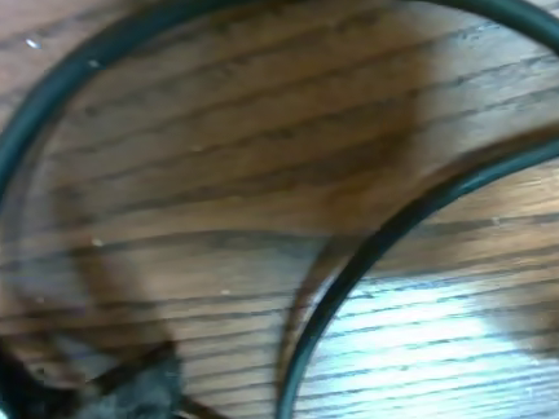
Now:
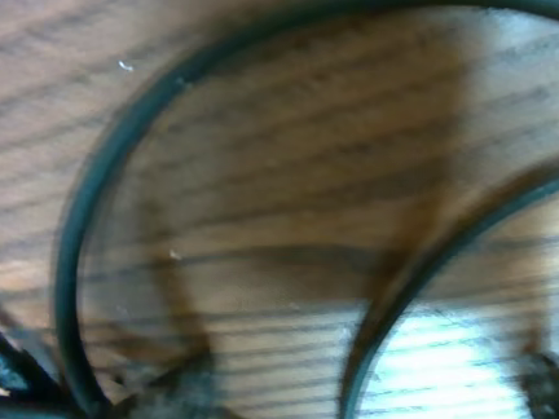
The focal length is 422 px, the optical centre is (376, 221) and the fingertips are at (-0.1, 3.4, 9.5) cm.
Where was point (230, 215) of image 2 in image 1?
[155, 200]
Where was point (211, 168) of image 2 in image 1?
[132, 152]
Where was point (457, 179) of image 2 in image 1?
[383, 166]
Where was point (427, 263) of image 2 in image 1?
[364, 247]
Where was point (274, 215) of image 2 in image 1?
[201, 200]
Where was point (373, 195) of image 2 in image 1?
[300, 181]
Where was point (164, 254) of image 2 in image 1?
[86, 240]
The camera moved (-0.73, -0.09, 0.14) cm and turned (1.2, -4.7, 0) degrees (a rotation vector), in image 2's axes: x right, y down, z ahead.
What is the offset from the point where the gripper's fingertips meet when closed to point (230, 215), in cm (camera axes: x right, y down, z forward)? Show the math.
In image 1: (155, 200)
Lens distortion: small, but the shift is too small to rely on once the turn is undone
Estimated depth ≈ 8.1 cm
Right of the camera = (x - centre x) × depth / focal length = (230 - 376) × 8.1 / 422 = -2.8 cm
Down from the camera = (y - centre y) × depth / focal length = (215 - 221) × 8.1 / 422 = -0.1 cm
From the fingertips = (right, down, depth) - fingertips = (-2.8, -0.1, 8.1) - (-0.1, 3.4, 9.5) = (-2.7, -3.5, -1.4) cm
Between the fingers? no
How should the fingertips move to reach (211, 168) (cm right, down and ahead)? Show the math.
In image 1: (132, 152)
Lens distortion: small
With the camera's turn undone = (132, 152) rotated by (-1.2, 4.7, 0) degrees = (177, 164)
Parallax in x = 177 - 211 = -34 px
Pixels from centre = 177 - 376 = -199 px
Depth = (focal length × move right - pixels from centre × move ahead) / parallax = (422 × (-0.73) - (-199) × 0.14) / (-34) = (-308.06 - (-27.86)) / (-34) = -280.2 / (-34) = 8.2 cm
Right of the camera = (x - centre x) × depth / focal length = (211 - 376) × 8.2 / 422 = -3.2 cm
Down from the camera = (y - centre y) × depth / focal length = (168 - 221) × 8.2 / 422 = -1.0 cm
From the fingertips = (right, down, depth) - fingertips = (-3.2, -1.0, 8.2) - (-0.1, 3.4, 9.5) = (-3.1, -4.4, -1.3) cm
Between the fingers? no
